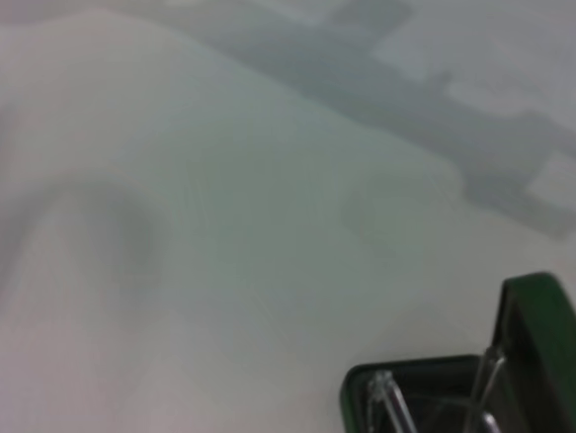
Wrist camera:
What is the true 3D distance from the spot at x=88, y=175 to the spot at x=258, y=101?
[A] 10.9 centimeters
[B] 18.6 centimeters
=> A
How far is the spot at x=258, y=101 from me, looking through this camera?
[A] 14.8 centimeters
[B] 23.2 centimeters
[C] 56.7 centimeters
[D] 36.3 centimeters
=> D
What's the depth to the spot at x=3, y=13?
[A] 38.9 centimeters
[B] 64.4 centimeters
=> A
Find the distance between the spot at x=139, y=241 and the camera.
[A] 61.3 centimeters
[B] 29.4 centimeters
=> B
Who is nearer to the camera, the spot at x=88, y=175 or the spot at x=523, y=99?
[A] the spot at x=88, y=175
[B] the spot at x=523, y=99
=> A
